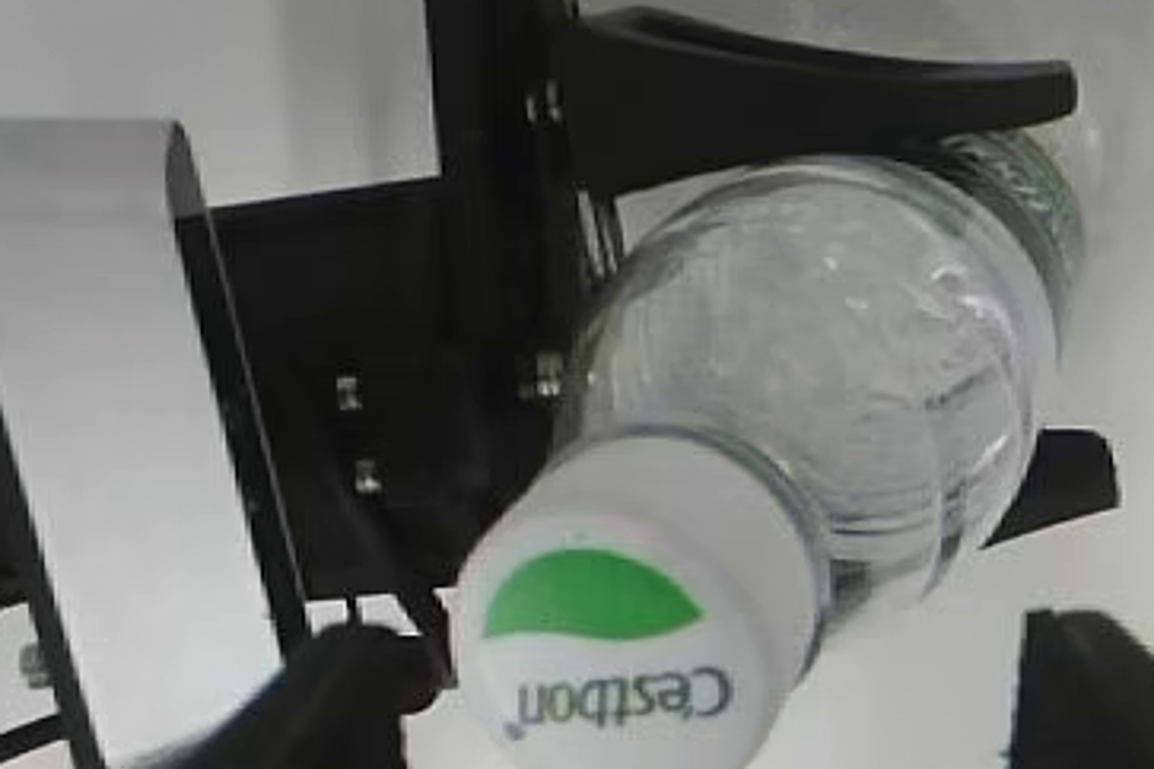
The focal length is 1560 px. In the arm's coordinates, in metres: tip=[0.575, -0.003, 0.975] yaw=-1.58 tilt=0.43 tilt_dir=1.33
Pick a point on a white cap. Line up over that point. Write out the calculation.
White cap: at (637, 611)
Going straight down, the gripper lands at: (803, 615)
Gap right in the picture ≈ -0.013 m
Gap up in the picture ≈ 0.001 m
Picture right, in the arm's axes = (cos(yaw), sin(yaw)) = (cos(-1.58), sin(-1.58)) = (-0.009, -1.000)
Picture up, in the arm's axes = (-sin(yaw), cos(yaw)) = (1.000, -0.009)
Move = gap right * picture right + gap up * picture up = -0.013 * (-0.009, -1.000) + 0.001 * (1.000, -0.009) = (0.001, 0.013) m
Target = tip + move = (0.575, -0.003) + (0.001, 0.013) = (0.576, 0.010) m
Length of the move = sqrt(0.001^2 + 0.013^2) = 0.013 m
Lined up before moving (within 0.02 m)? 0.013 < 0.02, so yes
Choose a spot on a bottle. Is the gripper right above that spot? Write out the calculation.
Bottle: at (799, 382)
Going straight down, the gripper lands at: (803, 615)
Gap right in the picture ≈ -0.018 m
Gap up in the picture ≈ 0.005 m
Picture right, in the arm's axes = (cos(yaw), sin(yaw)) = (cos(-1.58), sin(-1.58)) = (-0.009, -1.000)
Picture up, in the arm's axes = (-sin(yaw), cos(yaw)) = (1.000, -0.009)
Move = gap right * picture right + gap up * picture up = -0.018 * (-0.009, -1.000) + 0.005 * (1.000, -0.009) = (0.005, 0.018) m
Target = tip + move = (0.575, -0.003) + (0.005, 0.018) = (0.580, 0.015) m
Length of the move = sqrt(0.005^2 + 0.018^2) = 0.019 m
Lined up (within 0.02 m)? 0.019 < 0.02, so yes
